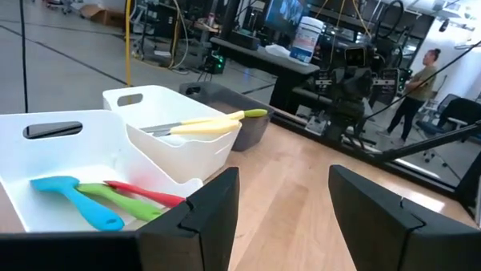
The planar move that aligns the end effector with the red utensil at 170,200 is 7.8 centimeters left and 6.4 centimeters down.
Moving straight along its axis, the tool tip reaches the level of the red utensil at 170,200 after 7.2 centimeters.
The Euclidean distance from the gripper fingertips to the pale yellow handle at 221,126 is 32.1 centimeters.
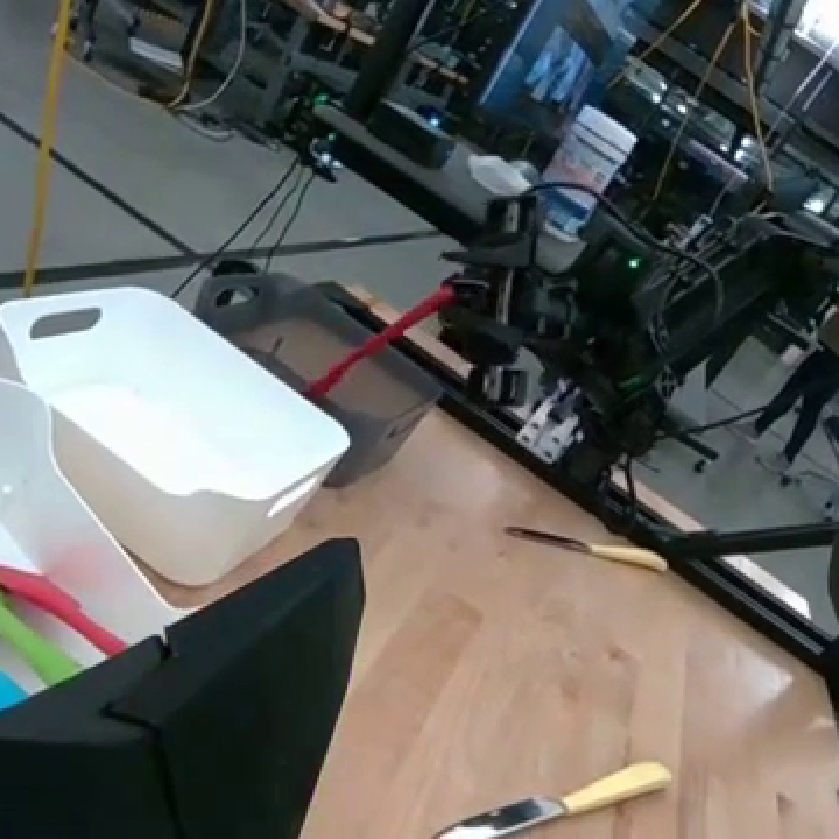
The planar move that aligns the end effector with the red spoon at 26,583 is 23.8 centimeters left and 12.9 centimeters down.
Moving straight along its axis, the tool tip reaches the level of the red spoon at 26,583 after 20.1 centimeters.
